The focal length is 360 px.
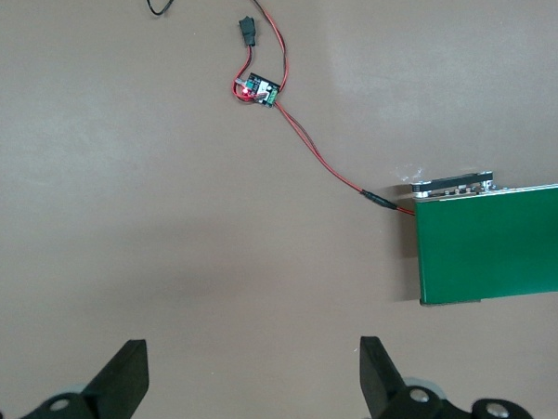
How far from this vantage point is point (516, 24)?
1.673 ft

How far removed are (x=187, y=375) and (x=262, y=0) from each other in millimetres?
620

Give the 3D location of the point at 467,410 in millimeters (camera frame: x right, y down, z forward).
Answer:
(322, 343, 608)

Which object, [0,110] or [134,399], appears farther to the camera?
[0,110]

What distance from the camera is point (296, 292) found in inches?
23.26

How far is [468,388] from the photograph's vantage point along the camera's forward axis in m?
0.602

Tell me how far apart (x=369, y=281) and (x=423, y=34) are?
15.02 inches

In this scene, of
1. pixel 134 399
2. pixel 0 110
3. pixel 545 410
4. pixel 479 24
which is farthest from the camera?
pixel 545 410

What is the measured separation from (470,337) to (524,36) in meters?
0.466

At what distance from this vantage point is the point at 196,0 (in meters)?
0.525

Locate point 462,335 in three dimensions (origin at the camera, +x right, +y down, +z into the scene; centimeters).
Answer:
(30.3, 20.8, 58.8)

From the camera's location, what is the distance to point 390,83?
532 mm

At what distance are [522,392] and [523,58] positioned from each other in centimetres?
53.5

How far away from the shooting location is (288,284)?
59.0cm

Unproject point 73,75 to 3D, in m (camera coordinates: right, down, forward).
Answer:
(-0.317, -0.206, 0.551)

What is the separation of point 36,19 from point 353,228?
0.578m

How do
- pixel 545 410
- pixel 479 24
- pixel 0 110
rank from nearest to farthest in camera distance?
1. pixel 479 24
2. pixel 0 110
3. pixel 545 410

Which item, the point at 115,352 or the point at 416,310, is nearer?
the point at 416,310

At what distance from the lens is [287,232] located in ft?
1.890

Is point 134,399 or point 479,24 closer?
point 134,399

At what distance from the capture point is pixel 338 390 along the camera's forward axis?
61.6cm

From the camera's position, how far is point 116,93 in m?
0.552

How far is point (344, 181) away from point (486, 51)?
0.275 metres
